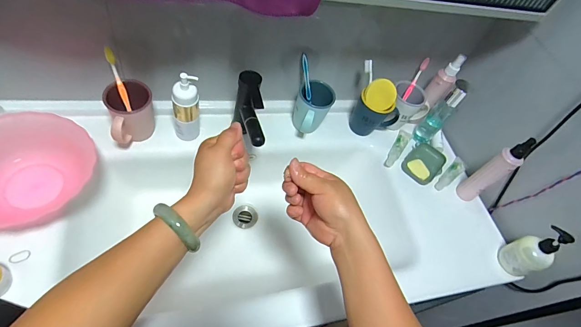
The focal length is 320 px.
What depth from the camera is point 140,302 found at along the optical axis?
34.3 cm

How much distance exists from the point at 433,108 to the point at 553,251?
1.299 feet

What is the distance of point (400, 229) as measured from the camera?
2.439ft

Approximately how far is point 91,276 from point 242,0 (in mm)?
380

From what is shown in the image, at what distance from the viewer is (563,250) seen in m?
0.672

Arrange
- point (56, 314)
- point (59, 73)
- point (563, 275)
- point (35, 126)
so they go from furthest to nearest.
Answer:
point (59, 73), point (563, 275), point (35, 126), point (56, 314)

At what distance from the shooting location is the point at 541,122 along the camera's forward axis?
69.5 cm

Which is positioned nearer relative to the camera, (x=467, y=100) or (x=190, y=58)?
(x=190, y=58)

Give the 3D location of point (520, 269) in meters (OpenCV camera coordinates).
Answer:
(0.483, 0.222, 0.678)

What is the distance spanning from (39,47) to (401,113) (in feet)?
2.909

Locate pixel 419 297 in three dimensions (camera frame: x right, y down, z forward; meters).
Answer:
(0.262, 0.273, 0.658)

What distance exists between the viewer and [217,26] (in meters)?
0.730

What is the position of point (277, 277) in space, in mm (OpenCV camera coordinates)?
(-27, 249, 708)

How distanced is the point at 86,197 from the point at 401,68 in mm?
818

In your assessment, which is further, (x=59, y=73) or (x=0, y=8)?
(x=59, y=73)

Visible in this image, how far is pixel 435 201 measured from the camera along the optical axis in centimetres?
77.4

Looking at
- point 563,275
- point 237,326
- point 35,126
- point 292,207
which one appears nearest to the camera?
point 292,207

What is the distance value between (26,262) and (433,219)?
79.3 cm

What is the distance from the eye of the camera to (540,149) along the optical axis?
2.277ft

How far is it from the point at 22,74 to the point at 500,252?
1169 millimetres

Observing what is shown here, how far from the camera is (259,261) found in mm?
736

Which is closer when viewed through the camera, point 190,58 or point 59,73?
point 190,58

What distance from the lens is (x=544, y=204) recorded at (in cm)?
69.5
